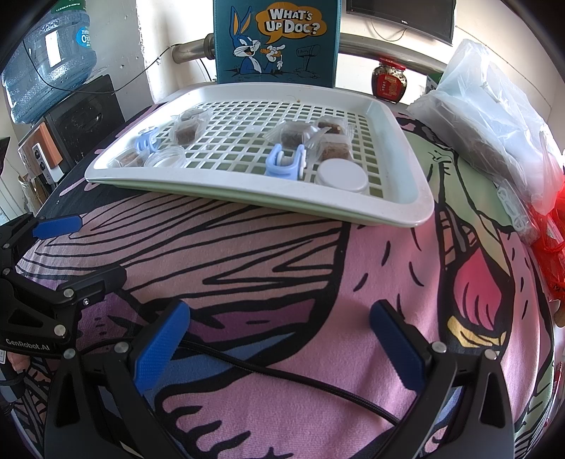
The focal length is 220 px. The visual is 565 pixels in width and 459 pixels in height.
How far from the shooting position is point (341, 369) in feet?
0.30

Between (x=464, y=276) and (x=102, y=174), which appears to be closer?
(x=464, y=276)

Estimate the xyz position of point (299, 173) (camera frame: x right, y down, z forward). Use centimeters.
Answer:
(1.4, -4.6, 14.7)

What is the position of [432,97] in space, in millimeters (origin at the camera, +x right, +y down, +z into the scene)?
(261, -240, 241)

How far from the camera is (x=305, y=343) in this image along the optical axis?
101mm

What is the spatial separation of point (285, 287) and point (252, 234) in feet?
0.14

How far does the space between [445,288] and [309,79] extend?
0.42 metres

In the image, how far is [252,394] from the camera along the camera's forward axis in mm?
85

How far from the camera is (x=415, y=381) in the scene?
0.177ft

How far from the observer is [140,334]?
0.222 feet

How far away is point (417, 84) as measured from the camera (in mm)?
353

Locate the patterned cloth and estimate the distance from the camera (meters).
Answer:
(318, 254), 0.134 meters

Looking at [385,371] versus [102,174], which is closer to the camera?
[385,371]

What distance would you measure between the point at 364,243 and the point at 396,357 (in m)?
0.08

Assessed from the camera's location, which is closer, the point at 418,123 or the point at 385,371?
the point at 385,371

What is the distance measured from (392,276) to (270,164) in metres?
0.11

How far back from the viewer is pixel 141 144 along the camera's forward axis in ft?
0.58

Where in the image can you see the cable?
(280,374)

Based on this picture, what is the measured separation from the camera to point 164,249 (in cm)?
13.6
